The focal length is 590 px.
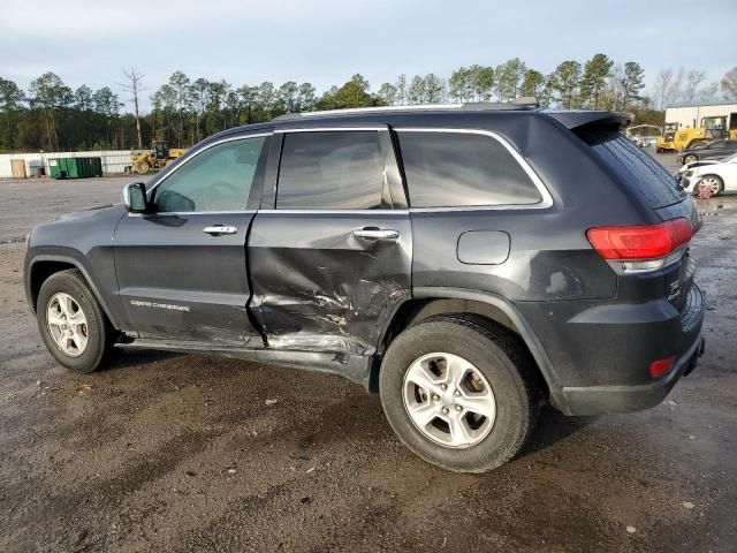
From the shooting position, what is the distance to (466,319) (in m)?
3.11

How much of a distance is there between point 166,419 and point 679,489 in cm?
304

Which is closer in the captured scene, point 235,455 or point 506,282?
point 506,282

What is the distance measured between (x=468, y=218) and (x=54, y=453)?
9.04 ft

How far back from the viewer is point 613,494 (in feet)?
9.64

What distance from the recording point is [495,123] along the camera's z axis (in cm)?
309

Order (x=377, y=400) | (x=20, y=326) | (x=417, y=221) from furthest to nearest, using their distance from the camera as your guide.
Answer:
(x=20, y=326) → (x=377, y=400) → (x=417, y=221)

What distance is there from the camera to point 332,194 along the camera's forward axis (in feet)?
11.6

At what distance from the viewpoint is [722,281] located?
23.6 feet

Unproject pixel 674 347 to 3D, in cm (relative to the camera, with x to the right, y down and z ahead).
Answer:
(147, 34, 283)

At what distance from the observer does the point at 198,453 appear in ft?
11.3

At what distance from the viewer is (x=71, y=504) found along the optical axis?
9.71 ft

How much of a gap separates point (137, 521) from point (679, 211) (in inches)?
124

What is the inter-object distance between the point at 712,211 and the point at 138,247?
14788 millimetres

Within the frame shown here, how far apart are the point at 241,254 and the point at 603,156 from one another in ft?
7.05

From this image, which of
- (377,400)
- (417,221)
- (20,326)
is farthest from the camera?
(20,326)

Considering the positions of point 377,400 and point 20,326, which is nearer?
point 377,400

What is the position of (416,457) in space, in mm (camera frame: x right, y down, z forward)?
(271, 1027, 3342)

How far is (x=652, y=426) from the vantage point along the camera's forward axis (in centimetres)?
361

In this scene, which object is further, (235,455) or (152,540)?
(235,455)

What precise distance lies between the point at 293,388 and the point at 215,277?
109 centimetres

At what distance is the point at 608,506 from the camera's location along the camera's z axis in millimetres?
2842

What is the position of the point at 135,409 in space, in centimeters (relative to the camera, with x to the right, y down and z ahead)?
(-161, 92, 407)
